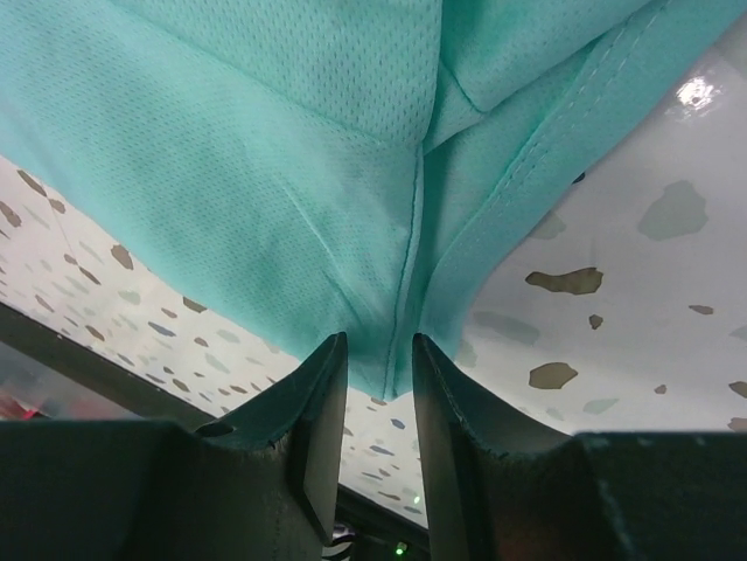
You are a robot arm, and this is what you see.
Prompt: Is the teal fabric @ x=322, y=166 beyond where the jaws end up after a 2 centimeters advance along their pointing direction?
Response: No

